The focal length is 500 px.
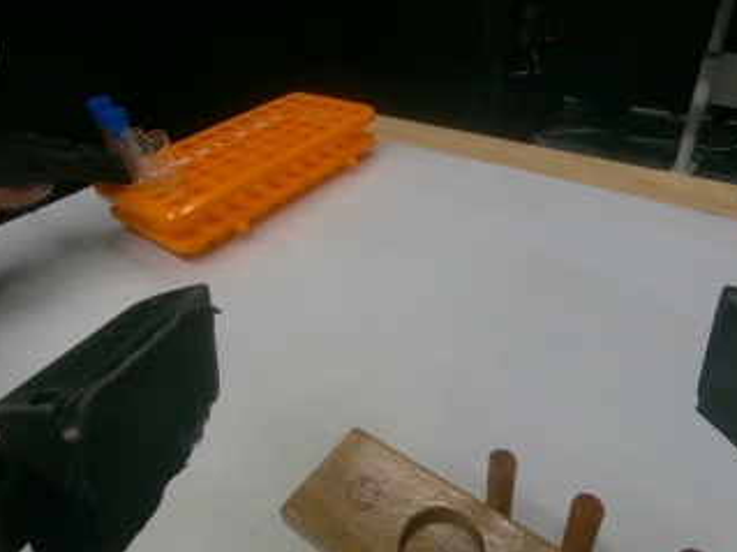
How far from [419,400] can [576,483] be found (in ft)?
0.293

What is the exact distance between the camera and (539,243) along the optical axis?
1.225 feet

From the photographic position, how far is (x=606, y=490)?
8.70 inches

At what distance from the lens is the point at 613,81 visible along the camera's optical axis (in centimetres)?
159.8

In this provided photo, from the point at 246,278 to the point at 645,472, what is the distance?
0.288m

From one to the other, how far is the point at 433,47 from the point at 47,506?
1646 mm

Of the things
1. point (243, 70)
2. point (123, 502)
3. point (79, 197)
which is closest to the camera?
point (123, 502)

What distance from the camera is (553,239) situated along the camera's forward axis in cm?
37.6

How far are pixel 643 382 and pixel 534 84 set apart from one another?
180.3 cm

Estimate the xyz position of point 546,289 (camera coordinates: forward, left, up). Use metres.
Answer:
(0.333, -0.121, -0.009)

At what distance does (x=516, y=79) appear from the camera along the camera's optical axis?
1715 mm

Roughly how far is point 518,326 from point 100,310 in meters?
0.296

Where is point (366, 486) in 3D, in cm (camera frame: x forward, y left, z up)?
(15.0, 0.0, -6.3)

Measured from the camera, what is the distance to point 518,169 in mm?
467

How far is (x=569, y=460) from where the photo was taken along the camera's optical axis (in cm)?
23.5

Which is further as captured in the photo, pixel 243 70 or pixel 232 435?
pixel 243 70

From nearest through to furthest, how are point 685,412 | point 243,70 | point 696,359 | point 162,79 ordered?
point 685,412
point 696,359
point 162,79
point 243,70

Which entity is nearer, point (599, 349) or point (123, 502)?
point (123, 502)

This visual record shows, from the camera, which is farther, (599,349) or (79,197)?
(79,197)

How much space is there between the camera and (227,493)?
0.248 m

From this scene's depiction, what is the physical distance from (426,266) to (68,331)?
255 millimetres

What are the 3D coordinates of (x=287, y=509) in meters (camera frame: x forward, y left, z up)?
(0.148, 0.023, -0.068)

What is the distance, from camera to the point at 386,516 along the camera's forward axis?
0.141 metres
